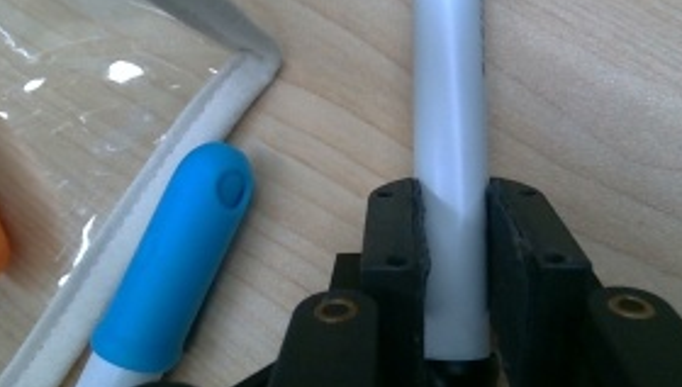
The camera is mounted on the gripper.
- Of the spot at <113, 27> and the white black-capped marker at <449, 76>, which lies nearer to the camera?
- Of the spot at <113, 27> and the white black-capped marker at <449, 76>, the lower depth value goes to the white black-capped marker at <449, 76>.
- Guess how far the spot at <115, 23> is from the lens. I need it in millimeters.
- The estimated depth of the spot at <115, 23> from the camera is 137 mm.
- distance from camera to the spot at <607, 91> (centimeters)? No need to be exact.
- The distance from the camera to the spot at <607, 91> is 11 cm.
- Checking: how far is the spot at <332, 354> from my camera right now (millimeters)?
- In this image, the depth of the spot at <332, 354> is roughly 61 mm.
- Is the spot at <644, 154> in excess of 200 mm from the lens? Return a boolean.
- false
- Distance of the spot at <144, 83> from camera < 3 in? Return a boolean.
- false
